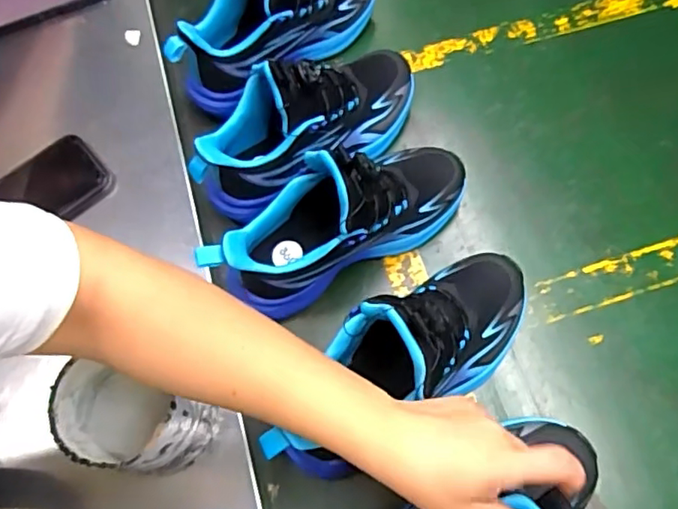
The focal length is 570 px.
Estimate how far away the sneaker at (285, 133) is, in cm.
53.8
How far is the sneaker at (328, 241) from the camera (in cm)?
49.4
